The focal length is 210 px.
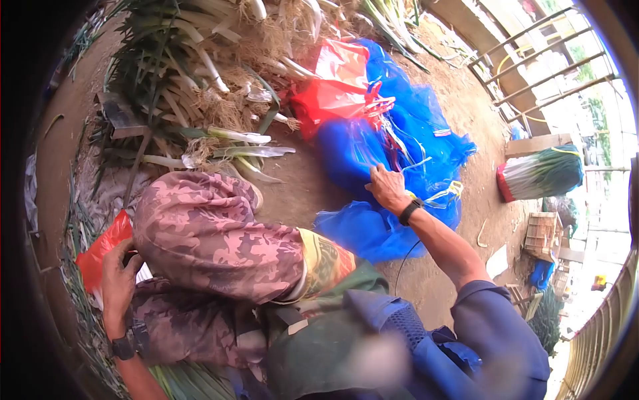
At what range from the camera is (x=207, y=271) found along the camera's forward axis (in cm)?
21.4

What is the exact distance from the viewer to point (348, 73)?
1.999 ft

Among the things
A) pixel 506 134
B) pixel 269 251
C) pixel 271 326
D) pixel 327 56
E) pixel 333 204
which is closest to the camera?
pixel 269 251

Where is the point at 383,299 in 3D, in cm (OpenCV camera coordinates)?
(7.4, 14.3, 27.5)

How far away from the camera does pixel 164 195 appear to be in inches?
7.46

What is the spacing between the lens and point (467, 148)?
82.5cm

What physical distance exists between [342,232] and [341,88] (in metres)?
0.49

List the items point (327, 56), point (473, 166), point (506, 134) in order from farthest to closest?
point (506, 134) > point (473, 166) > point (327, 56)

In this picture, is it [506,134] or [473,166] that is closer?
[473,166]

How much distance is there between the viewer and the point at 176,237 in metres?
0.18

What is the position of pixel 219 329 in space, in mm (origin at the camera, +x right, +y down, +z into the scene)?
(-238, 262, 318)

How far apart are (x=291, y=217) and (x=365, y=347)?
0.56m

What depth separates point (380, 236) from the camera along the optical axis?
0.63 m

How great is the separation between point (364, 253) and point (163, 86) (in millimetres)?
883

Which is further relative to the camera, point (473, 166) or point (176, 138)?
point (473, 166)

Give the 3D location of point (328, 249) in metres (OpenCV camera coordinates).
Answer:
(-0.011, 0.088, 0.384)

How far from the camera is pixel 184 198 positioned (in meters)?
0.20

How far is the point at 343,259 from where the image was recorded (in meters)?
0.41

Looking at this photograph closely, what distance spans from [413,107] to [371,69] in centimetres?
23.8

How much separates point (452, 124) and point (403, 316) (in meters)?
1.03

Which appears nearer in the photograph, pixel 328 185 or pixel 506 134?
pixel 328 185

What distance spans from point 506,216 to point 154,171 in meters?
2.10

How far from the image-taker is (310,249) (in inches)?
13.70
